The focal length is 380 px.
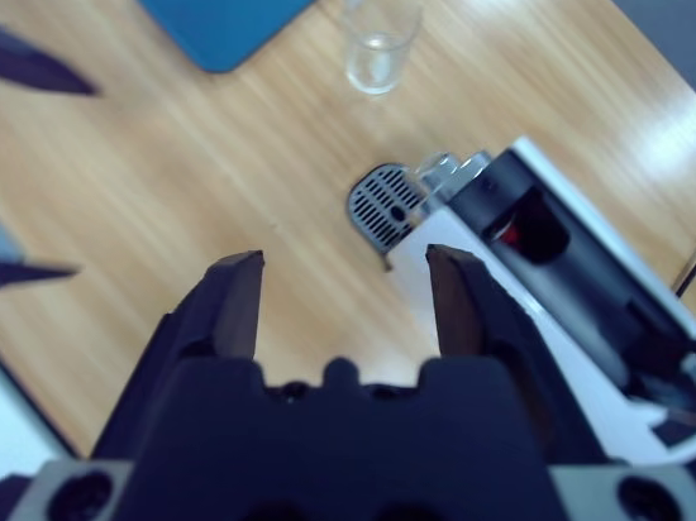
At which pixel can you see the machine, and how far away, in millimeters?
(582, 278), 200 millimeters

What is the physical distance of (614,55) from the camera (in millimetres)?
436

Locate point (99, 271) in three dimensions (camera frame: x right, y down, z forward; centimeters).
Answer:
(-27.6, 1.2, 41.0)

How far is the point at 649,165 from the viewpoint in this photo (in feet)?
1.408

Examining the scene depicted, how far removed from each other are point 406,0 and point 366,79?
82 mm

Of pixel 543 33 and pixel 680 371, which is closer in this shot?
pixel 680 371

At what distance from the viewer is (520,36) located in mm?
435

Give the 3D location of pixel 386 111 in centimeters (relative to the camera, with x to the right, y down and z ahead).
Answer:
(4.3, -16.7, 42.7)

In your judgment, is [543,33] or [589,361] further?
[543,33]

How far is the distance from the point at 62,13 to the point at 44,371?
0.411 m

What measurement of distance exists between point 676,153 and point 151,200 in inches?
23.44

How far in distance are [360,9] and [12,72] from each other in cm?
34.9

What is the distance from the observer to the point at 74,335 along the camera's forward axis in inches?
15.93

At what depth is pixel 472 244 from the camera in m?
0.202

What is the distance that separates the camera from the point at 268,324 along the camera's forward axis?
0.411 metres

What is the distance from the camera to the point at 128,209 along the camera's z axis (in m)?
0.415

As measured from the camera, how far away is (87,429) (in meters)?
0.398
